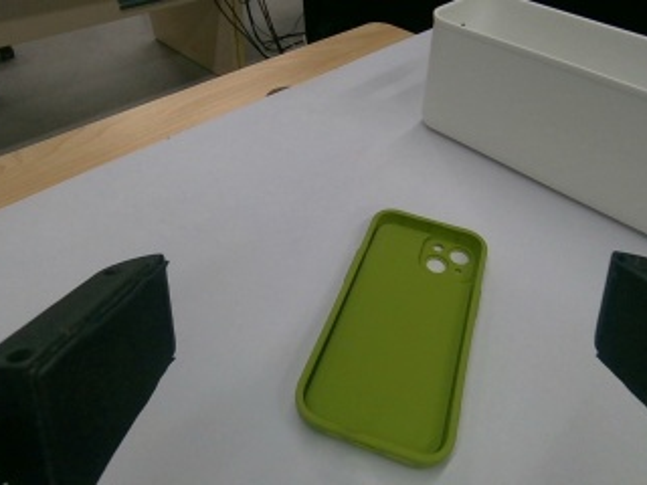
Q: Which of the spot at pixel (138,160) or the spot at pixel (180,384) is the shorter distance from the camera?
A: spot at pixel (180,384)
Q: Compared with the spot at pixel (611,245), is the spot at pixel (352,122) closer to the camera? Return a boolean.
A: False
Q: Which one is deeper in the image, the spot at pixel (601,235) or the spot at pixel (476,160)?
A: spot at pixel (476,160)
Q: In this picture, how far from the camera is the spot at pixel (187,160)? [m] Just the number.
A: 0.344
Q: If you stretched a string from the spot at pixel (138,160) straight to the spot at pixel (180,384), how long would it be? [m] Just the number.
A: 0.195
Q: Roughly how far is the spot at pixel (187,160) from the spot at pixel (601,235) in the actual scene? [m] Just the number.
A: 0.310
